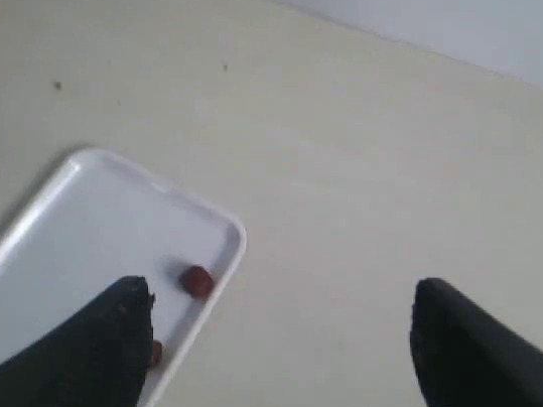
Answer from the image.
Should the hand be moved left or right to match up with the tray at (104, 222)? left
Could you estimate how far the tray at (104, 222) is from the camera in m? 0.458 metres
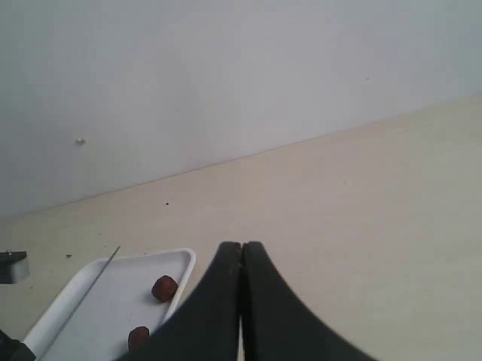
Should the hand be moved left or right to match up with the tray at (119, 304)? left
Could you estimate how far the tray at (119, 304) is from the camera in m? 0.447 metres
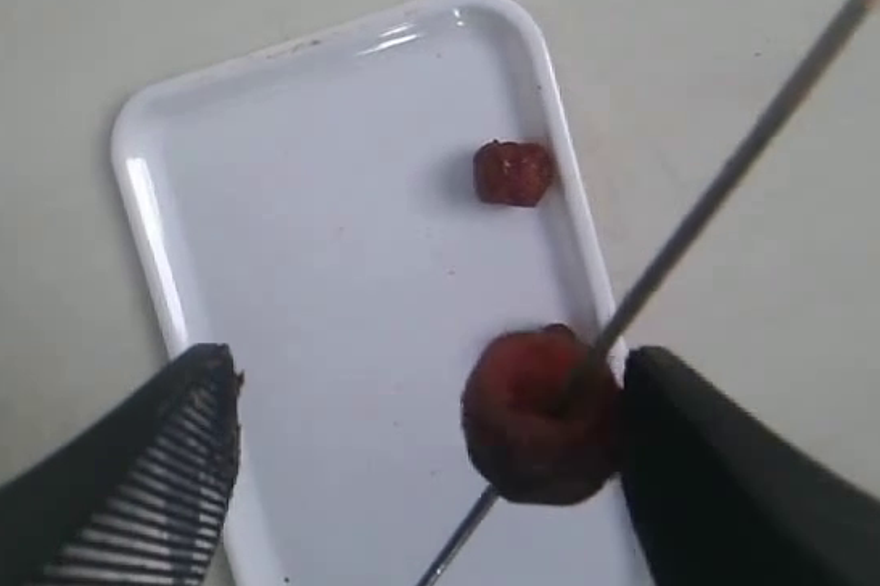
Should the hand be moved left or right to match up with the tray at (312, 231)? left
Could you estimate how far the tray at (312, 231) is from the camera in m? 0.327 metres
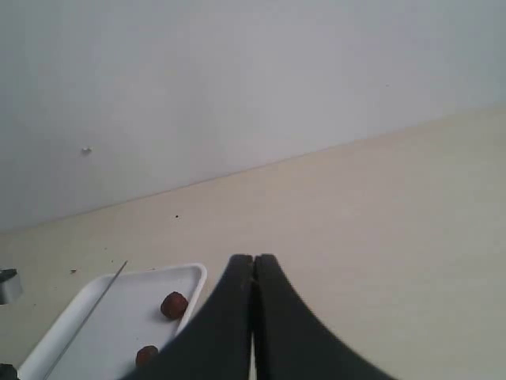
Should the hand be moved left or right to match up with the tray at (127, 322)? left
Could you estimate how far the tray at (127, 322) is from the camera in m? 0.446 metres
